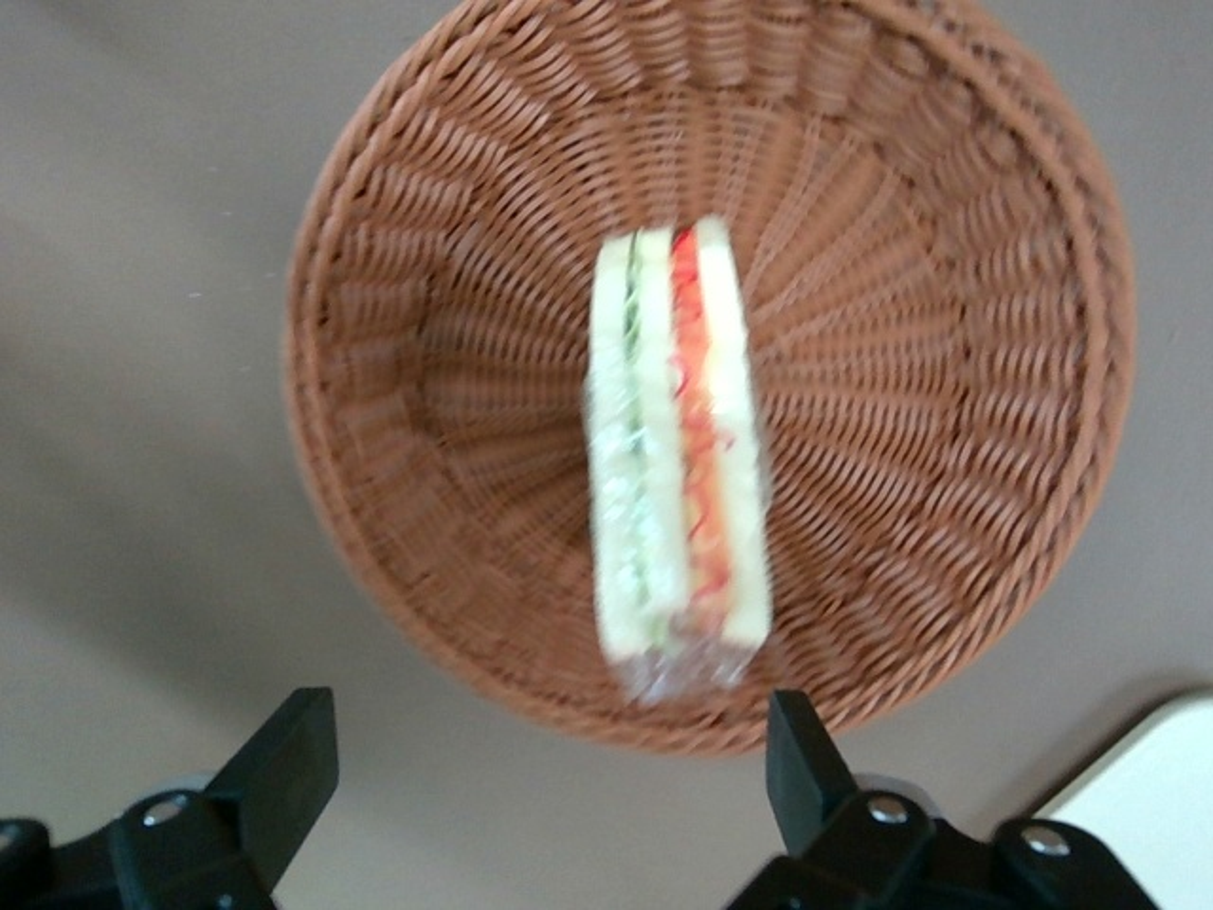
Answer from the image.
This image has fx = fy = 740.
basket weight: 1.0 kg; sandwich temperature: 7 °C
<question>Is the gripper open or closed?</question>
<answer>Open</answer>
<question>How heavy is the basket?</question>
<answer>1.0 kg</answer>
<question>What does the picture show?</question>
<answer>A plastic-wrapped sandwich lies in a round brown wicker basket on a grey surface, with black gripper fingers at the bottom and part of a white object at the lower right.</answer>
<question>What length does the sandwich at pixel x=681, y=514 have in cm?</question>
<answer>approx. 15.8 centimeters</answer>
